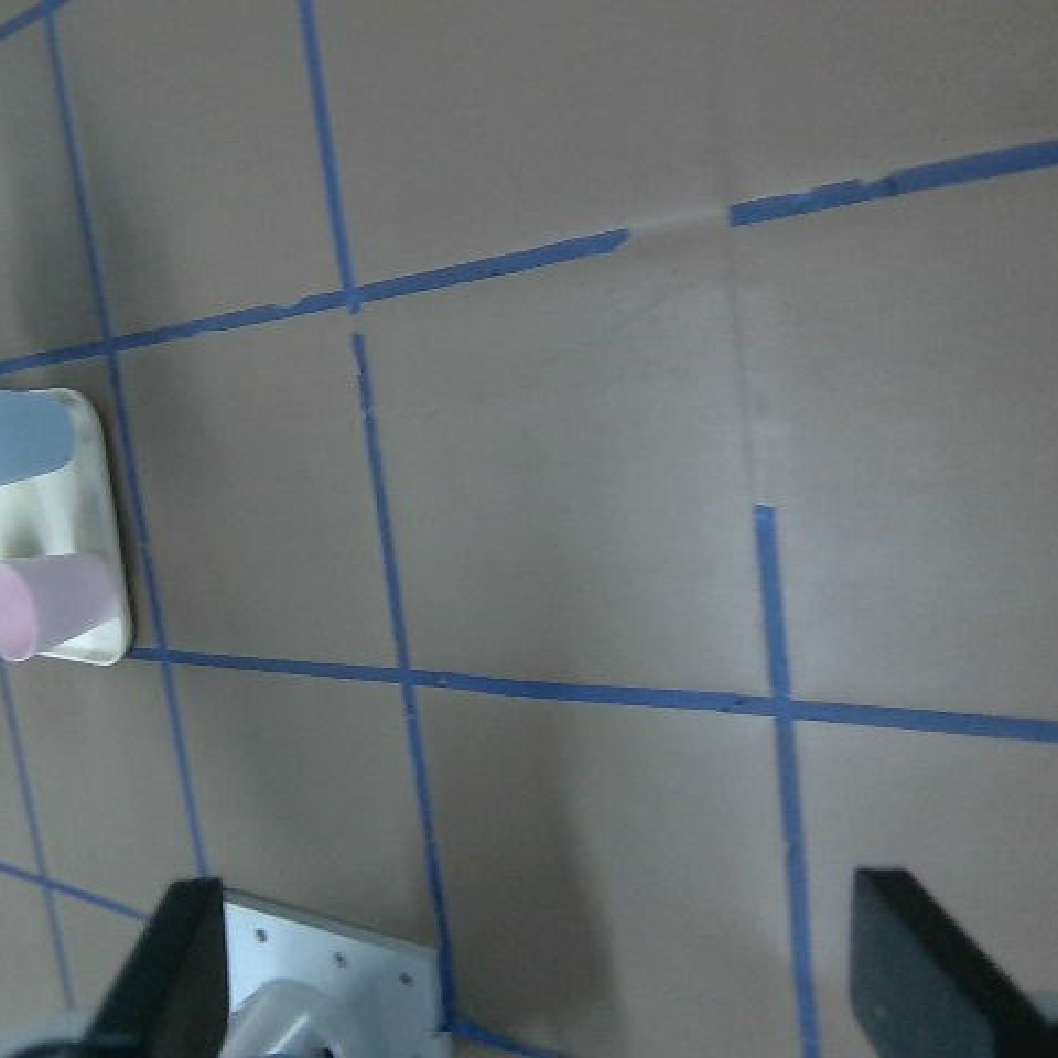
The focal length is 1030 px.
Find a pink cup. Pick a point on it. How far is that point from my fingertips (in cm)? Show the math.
Where the fingertips would meet: pixel (531, 898), depth ~ 16.0 cm
Pink cup: pixel (47, 600), depth ~ 74.5 cm
Forward = object depth - fingertip depth = 74.5 - 16.0 = 58.5 cm
Right of the fingertips ~ -30.9 cm
Down from the fingertips ~ -0.6 cm
Straight-line distance = sqrt(forward**2 + right**2 + down**2) = sqrt(58.5**2 + (-30.9)**2 + (-0.6)**2) = 66.2 cm
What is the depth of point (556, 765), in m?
0.60
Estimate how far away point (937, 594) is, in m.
0.46
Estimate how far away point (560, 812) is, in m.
0.60
